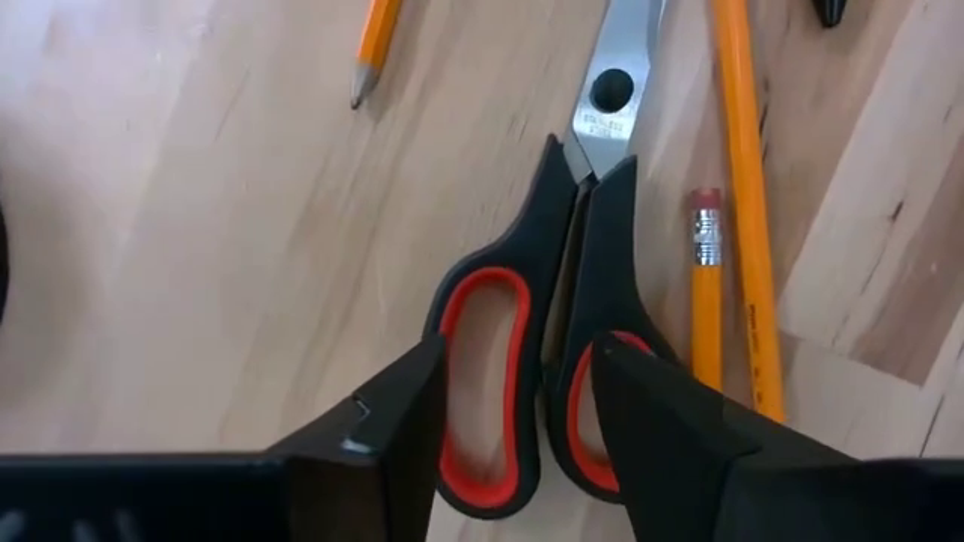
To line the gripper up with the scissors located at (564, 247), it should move 1.1cm to the right and 1.7cm up.
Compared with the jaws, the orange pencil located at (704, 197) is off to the right.
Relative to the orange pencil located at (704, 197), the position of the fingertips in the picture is lower.
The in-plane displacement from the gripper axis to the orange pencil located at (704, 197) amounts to 4.9cm to the right and 3.0cm up.
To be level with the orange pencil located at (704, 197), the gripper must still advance 3.4cm.
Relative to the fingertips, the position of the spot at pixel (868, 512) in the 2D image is lower.
